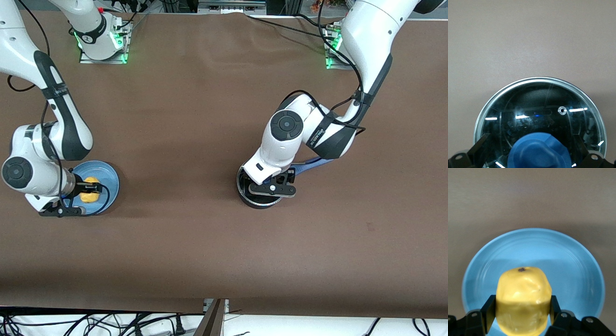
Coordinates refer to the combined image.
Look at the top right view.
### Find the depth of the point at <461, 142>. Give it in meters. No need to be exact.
Approximately 0.27 meters.

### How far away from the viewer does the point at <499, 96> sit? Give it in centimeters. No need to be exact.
Approximately 17 centimeters.

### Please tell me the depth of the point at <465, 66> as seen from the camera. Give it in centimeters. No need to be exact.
Approximately 27 centimeters.

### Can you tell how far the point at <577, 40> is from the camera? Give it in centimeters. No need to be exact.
Approximately 25 centimeters.

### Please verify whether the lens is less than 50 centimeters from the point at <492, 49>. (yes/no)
Yes.

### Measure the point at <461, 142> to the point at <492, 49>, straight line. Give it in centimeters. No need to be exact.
Approximately 19 centimeters.

